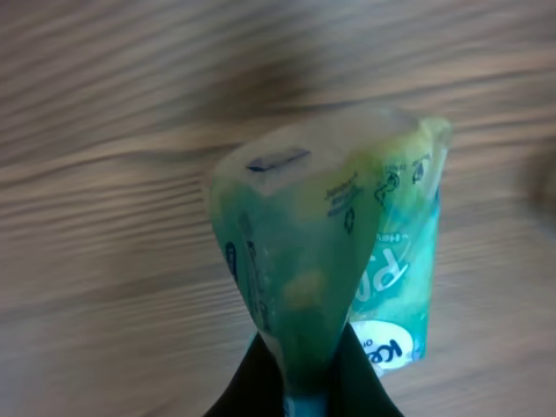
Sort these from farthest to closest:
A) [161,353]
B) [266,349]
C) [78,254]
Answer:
[161,353], [78,254], [266,349]

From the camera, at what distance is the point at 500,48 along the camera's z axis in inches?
6.10

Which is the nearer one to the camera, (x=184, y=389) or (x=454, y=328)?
(x=454, y=328)

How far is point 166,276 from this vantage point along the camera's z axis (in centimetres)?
20.6

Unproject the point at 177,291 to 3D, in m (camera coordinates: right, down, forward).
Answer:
(-0.054, 0.045, 0.210)

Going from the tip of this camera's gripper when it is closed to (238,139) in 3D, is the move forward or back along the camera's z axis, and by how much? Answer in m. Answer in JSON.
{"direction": "forward", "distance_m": 0.081}

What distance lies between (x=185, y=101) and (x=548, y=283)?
0.21m

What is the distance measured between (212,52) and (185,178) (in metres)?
0.06

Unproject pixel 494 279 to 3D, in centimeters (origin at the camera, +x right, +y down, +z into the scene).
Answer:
(12.0, 3.9, 19.9)

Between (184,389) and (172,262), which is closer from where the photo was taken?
(172,262)

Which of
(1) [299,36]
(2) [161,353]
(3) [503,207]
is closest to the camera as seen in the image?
(1) [299,36]

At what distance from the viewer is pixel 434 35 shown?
0.507 feet

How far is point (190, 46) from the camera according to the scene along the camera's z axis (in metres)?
0.16

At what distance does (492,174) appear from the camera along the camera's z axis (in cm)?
17.6

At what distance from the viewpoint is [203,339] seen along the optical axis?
22.2cm

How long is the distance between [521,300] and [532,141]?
0.304 feet

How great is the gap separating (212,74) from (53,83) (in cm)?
7.0

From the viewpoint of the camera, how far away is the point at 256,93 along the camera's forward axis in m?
0.17

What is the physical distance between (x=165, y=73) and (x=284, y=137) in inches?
2.29

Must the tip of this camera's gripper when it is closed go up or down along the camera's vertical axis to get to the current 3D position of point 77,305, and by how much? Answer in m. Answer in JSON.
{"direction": "down", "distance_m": 0.020}

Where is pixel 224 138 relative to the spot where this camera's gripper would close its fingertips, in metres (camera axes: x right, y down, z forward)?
(-0.031, -0.066, 0.081)

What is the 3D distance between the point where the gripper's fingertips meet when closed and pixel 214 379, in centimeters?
16.2

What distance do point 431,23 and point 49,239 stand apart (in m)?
0.21

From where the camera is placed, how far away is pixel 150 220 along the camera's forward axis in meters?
0.19

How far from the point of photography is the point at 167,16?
158 mm

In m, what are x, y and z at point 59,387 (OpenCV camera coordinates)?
(-0.134, 0.111, 0.241)

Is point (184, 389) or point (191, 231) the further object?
point (184, 389)
